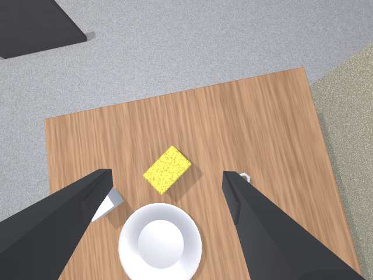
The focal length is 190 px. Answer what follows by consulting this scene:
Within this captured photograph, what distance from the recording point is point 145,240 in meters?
0.396

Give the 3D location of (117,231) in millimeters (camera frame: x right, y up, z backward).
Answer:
(-150, -198, -406)

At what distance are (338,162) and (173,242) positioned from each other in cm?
51.8

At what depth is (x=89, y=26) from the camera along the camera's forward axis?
1288 millimetres

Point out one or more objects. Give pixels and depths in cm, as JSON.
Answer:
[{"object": "block", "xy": [108, 204], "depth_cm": 36.5}, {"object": "sponge", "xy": [167, 170], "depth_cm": 37.4}, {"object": "plate", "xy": [160, 244], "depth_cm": 39.3}]

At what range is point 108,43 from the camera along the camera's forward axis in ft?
4.144

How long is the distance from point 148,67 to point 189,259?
3.719ft

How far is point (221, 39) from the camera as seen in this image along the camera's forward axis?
3.972 ft

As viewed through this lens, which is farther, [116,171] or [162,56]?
[162,56]

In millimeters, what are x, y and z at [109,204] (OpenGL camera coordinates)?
(-149, -125, -365)

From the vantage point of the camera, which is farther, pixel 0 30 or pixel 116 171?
pixel 0 30

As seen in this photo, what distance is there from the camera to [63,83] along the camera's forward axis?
1.249 m

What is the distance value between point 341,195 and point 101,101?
4.194ft

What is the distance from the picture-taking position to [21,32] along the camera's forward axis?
3.637ft

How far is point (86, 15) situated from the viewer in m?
1.300

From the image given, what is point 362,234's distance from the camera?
1.666 feet

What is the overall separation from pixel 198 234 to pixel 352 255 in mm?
305

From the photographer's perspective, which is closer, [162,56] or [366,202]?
[366,202]
